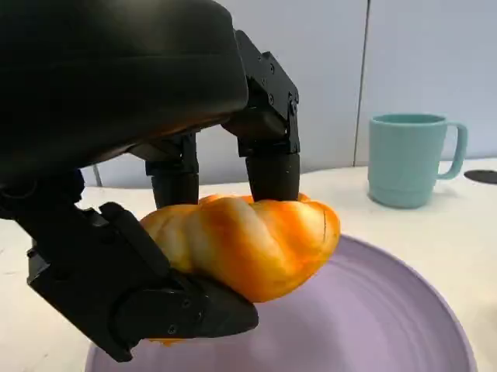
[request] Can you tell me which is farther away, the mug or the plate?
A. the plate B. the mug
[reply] B. the mug
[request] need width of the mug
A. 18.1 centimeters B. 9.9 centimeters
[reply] B. 9.9 centimeters
